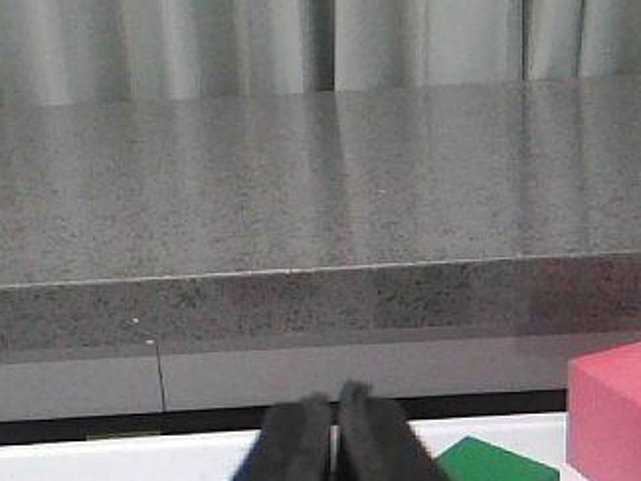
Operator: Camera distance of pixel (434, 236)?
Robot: Roughly 57.2 centimeters.
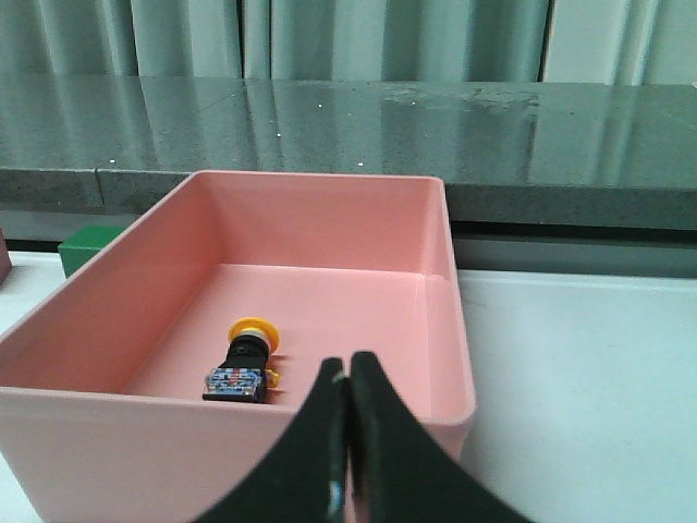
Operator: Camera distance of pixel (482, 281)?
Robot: Roughly 53.1 centimeters.
